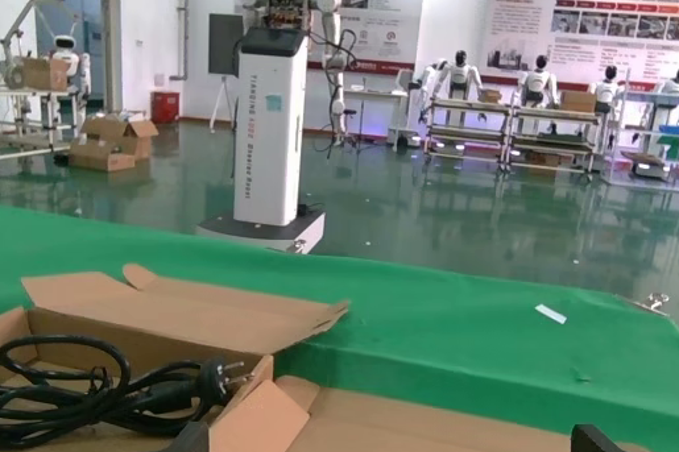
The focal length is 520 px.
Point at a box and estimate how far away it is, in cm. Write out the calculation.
Location: (575, 100)
Opposite edges: (561, 99), (595, 104)
Apparent size = √((595 - 561)² + (104 - 99)²) = 34 px
Physical size ≈ 35.6 cm
Distance from the camera = focal length · physical size / apparent size = 520 · 35.6 / 34 = 544.5 cm
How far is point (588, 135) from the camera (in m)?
5.68
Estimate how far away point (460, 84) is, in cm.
600.8
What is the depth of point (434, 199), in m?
4.44
